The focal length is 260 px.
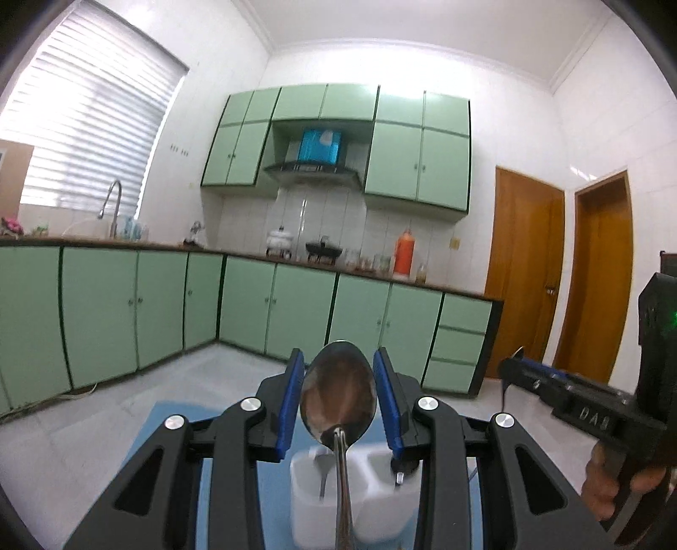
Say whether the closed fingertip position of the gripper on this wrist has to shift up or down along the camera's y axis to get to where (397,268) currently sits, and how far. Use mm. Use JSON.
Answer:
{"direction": "up", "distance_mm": 174}

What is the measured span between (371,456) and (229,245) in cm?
260.6

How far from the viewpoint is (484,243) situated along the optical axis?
202.1 cm

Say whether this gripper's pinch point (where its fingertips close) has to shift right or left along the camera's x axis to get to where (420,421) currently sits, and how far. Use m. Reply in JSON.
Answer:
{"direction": "right", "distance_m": 0.027}

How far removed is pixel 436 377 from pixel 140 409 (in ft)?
5.999

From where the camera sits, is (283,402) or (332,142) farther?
(332,142)

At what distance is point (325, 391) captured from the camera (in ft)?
0.331

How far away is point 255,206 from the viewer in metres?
2.416

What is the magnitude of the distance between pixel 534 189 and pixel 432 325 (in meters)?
1.784

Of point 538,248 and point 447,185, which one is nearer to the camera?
point 447,185

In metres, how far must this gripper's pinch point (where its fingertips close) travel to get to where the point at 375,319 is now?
1.623

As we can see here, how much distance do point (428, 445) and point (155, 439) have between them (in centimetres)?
8.3

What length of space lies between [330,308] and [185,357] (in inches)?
44.09

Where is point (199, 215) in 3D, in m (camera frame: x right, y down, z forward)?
(-1.338, -0.695, 2.168)

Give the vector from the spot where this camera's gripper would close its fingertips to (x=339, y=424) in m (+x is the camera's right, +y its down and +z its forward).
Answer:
(0.001, 0.020, -0.036)

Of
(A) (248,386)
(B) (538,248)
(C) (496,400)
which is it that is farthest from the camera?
(B) (538,248)

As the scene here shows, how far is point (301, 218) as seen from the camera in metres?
2.324

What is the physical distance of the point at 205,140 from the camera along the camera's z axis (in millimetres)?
1923

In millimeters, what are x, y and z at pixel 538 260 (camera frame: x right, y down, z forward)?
(1898, -267, 1925)

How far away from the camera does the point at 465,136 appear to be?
1.582m

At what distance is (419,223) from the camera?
212.9 cm

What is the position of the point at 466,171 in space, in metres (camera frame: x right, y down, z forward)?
(0.936, -0.865, 1.611)

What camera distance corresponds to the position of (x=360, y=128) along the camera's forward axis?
1866mm

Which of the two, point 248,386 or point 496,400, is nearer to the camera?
point 248,386

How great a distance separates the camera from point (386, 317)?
5.605 ft

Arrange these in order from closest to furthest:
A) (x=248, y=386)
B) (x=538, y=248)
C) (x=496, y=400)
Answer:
(x=248, y=386) → (x=496, y=400) → (x=538, y=248)

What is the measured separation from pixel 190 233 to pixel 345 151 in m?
1.609
